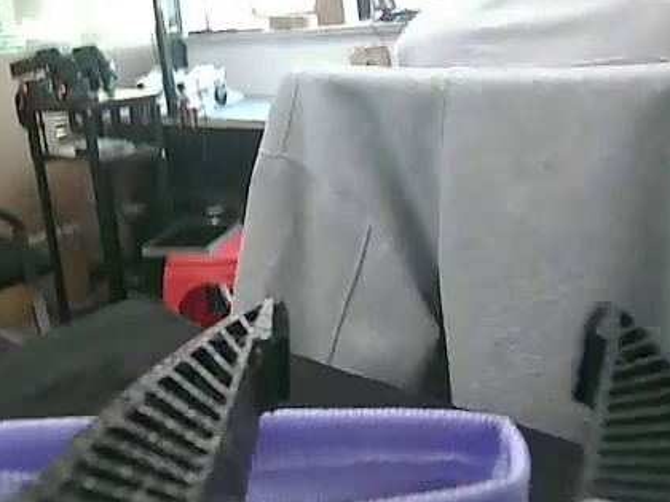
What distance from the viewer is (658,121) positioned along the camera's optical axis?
1.732 ft

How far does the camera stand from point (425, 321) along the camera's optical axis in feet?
2.270

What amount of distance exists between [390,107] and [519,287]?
204 millimetres

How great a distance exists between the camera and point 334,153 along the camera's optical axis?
0.703 meters

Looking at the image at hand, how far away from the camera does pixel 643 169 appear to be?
54.0cm

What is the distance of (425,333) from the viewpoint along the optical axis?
691 millimetres

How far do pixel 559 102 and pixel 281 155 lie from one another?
28.3cm

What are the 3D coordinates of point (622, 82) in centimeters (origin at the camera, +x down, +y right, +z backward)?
(-13.0, 22.1, -53.6)

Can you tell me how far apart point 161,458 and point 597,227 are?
52.6 centimetres

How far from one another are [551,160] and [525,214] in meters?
0.051

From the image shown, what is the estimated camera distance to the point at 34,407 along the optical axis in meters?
0.573

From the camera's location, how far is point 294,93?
709mm

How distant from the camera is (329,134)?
2.299 ft

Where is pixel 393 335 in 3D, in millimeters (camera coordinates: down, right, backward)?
(81, 56, -697)

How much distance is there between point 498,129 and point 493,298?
0.146m

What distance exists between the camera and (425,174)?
658mm

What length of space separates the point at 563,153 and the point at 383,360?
10.38 inches

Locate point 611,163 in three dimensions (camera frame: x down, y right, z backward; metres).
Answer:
(-0.069, 0.217, -0.551)
